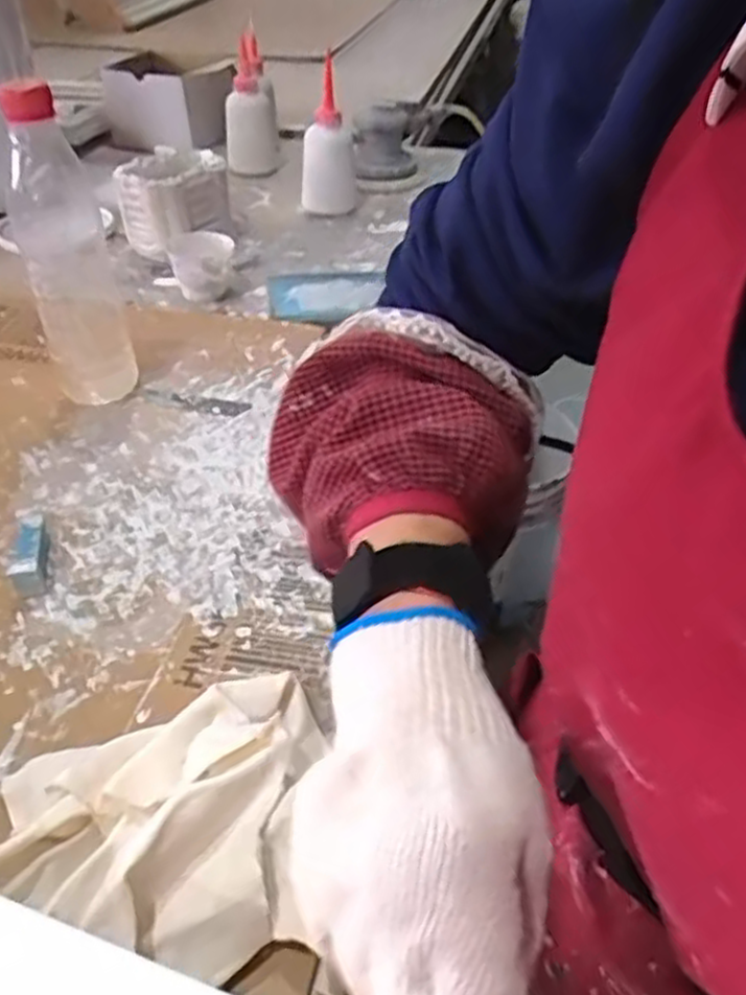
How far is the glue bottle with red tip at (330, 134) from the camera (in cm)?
94.7
